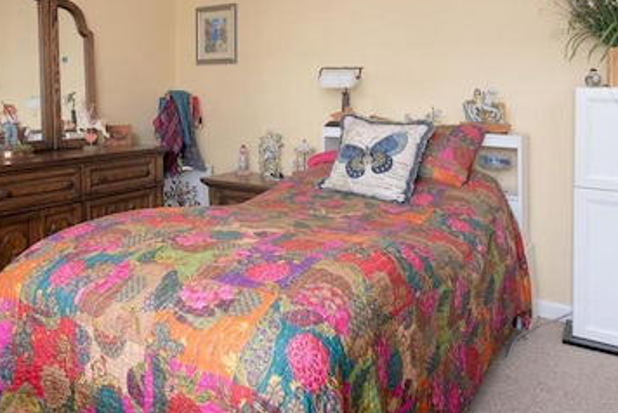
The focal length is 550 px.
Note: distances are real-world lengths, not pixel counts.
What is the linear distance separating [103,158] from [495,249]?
225cm

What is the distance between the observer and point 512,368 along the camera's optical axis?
100 inches

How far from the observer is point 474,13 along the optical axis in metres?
3.11

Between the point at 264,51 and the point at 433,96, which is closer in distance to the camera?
the point at 433,96

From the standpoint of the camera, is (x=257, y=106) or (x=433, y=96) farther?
(x=257, y=106)

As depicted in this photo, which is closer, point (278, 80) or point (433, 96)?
point (433, 96)

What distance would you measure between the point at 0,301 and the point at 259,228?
79 cm

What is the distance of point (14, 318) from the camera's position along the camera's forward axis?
153cm

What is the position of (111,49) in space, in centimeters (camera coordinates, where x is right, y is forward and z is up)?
(-141, 380, 113)

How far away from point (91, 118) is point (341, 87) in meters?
1.69

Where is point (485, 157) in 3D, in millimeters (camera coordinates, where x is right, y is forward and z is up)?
(1009, 3176, 293)

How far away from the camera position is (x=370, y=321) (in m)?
1.35

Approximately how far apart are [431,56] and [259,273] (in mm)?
2311

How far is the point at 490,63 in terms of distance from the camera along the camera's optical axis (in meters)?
3.10

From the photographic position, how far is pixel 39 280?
152 cm

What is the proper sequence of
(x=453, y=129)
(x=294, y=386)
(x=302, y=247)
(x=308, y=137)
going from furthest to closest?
(x=308, y=137) → (x=453, y=129) → (x=302, y=247) → (x=294, y=386)

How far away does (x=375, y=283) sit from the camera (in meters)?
1.44

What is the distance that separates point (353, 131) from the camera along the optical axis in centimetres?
279

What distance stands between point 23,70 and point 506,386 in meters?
3.11

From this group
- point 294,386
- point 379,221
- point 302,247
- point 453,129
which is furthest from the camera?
point 453,129

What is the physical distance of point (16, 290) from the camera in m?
1.54

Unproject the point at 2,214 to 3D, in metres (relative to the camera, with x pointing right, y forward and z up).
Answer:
(-1.55, 2.77, -0.03)

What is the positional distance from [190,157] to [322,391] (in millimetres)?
3312
